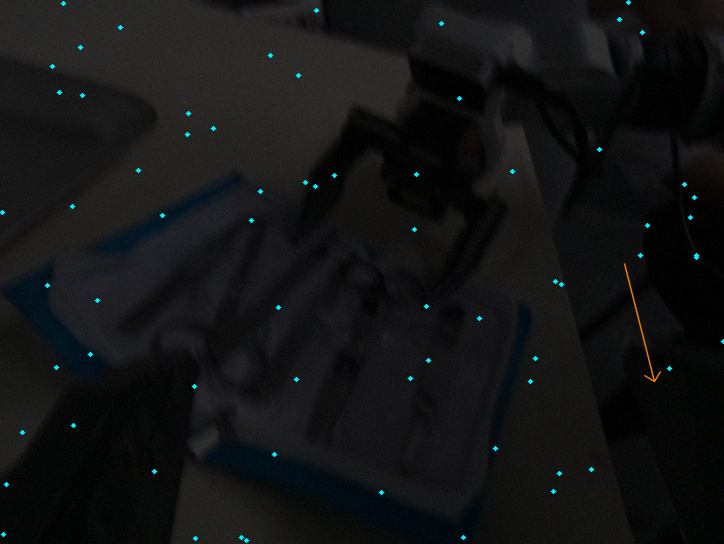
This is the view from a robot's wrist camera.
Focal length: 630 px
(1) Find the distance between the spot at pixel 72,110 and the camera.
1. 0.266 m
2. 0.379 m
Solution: 2
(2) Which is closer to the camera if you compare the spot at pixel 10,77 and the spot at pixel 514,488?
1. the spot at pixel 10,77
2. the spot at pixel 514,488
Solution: 2
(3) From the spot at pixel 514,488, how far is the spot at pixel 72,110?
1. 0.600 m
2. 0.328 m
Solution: 2
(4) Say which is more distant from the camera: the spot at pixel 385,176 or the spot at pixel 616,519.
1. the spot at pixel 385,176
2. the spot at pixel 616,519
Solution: 1
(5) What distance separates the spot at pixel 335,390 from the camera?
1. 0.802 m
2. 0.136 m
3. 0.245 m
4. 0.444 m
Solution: 3
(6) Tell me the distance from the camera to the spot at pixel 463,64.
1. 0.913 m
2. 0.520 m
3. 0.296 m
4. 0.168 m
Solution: 3
